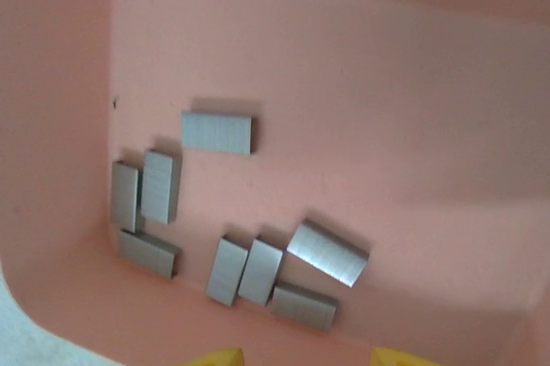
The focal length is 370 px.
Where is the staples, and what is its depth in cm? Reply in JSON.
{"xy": [258, 271], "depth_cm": 14.5}
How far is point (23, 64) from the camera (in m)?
0.111
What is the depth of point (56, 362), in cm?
20.4
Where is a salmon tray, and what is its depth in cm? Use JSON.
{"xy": [426, 141], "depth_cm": 11.7}
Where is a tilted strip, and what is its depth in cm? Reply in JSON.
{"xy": [327, 252], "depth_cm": 13.3}
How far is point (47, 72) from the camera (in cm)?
11.9
